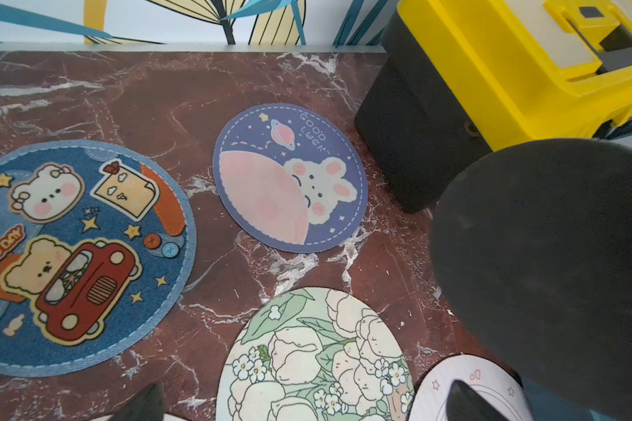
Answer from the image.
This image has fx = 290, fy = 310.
### Is the gripper lined up with the purple bunny coaster at (290, 177) to within 37 mm? (Y/N)
Y.

### Compute the distance between the fingertips and the blue bear-and-car coaster at (56, 255). A rough figure will do. Tell me briefly.
That's about 233 mm.

### you're the gripper. is the tulip coaster at (316, 383) less than 90 mm from your fingertips? (Y/N)
N.

### After going 120 mm forward, am I still short of the purple bunny coaster at (290, 177)? (Y/N)
Y.

